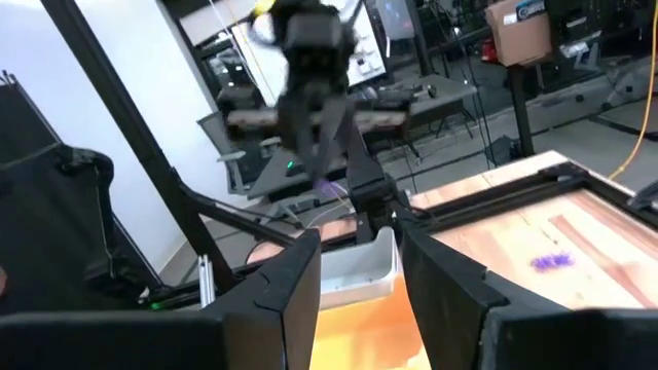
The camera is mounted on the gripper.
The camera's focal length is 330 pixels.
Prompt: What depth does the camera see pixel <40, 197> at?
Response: It's about 1.945 meters away.

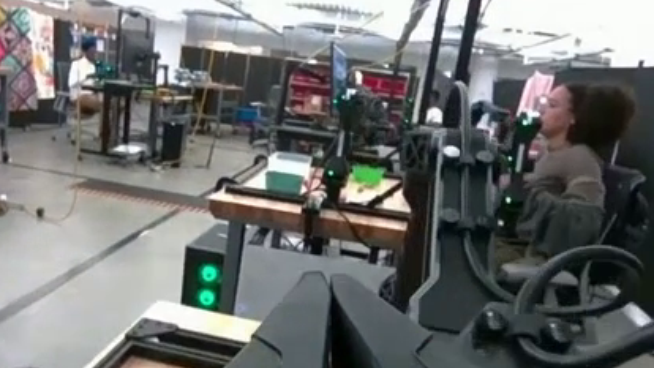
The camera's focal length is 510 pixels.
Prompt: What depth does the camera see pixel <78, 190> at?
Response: It's about 4.563 meters away.

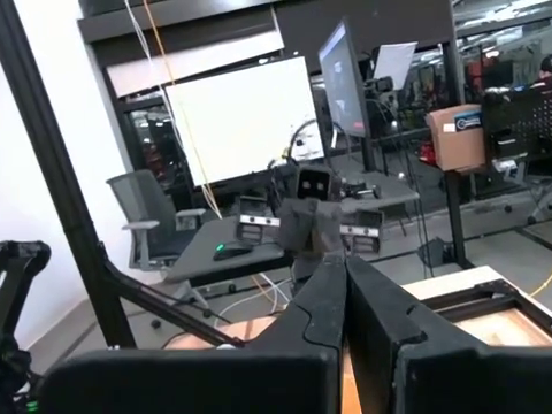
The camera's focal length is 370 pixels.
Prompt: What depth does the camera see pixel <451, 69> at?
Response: It's about 3.289 meters away.

